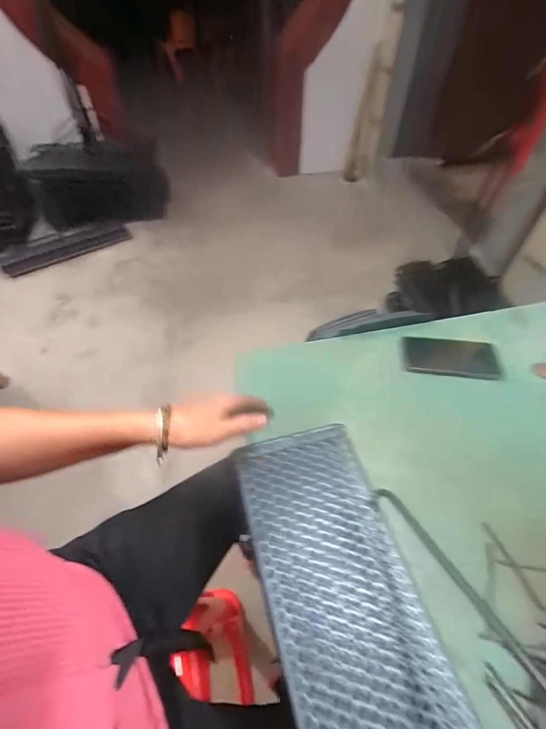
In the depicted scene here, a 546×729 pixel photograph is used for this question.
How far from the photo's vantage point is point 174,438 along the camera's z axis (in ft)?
1.210

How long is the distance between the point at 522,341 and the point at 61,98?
2228 millimetres

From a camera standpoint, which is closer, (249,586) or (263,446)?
(263,446)

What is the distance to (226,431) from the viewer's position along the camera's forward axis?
378mm

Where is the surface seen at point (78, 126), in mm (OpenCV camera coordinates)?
(-996, -1220, 1800)

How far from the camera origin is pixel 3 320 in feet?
5.361

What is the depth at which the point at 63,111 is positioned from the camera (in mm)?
1750

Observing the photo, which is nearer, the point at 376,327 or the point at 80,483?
the point at 376,327

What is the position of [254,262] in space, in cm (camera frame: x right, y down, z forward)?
(-9.8, -53.6, 184.1)

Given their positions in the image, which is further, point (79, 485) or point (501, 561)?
point (79, 485)

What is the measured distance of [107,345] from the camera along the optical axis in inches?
60.02

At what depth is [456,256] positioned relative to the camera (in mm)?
1415

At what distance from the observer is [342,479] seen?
40.0 cm

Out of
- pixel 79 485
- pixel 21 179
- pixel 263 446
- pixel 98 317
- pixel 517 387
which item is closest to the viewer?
pixel 263 446

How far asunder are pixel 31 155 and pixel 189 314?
1194 mm

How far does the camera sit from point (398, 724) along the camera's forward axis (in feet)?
0.920

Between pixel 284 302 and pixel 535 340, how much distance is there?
44.98 inches

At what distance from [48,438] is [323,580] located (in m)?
0.308

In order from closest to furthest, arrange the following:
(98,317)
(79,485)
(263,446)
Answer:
(263,446) → (79,485) → (98,317)

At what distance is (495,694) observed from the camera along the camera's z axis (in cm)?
35.3

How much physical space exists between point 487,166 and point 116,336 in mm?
2071

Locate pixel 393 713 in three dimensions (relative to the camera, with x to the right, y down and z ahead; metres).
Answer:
(0.097, 0.282, 0.284)

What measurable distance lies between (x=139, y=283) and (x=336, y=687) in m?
1.710
